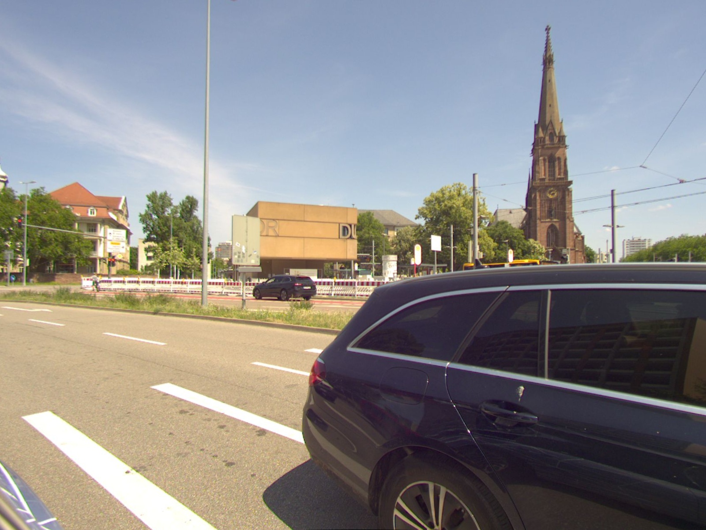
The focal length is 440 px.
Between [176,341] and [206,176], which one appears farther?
[206,176]

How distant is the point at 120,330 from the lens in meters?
11.7

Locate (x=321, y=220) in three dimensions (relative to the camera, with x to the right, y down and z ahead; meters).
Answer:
(-2.96, -3.94, 39.60)

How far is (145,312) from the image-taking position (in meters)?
16.4

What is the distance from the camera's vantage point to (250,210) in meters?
41.9

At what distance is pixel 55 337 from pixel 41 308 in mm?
12480

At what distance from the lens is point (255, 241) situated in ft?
50.2

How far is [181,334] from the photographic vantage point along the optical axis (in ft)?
35.7

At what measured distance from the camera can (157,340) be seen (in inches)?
381

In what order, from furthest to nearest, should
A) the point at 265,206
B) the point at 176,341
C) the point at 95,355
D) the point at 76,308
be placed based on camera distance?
the point at 265,206 > the point at 76,308 > the point at 176,341 > the point at 95,355

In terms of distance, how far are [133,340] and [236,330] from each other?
2.40 meters

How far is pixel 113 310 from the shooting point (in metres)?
17.7

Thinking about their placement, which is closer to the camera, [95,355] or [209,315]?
[95,355]

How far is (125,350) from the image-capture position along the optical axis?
28.5 ft

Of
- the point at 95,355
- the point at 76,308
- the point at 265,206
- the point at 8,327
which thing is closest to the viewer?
the point at 95,355

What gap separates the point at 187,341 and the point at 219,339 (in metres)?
0.68

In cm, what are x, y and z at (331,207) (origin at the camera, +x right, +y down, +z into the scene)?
(-203, -507, 4010)

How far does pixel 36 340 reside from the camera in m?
10.2

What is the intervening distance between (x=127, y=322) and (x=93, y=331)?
226cm

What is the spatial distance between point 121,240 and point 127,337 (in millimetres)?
39771

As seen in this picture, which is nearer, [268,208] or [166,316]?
[166,316]

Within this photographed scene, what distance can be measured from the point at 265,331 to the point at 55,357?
435 centimetres

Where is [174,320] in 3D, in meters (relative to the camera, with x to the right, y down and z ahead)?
(-5.76, 1.73, 14.20)
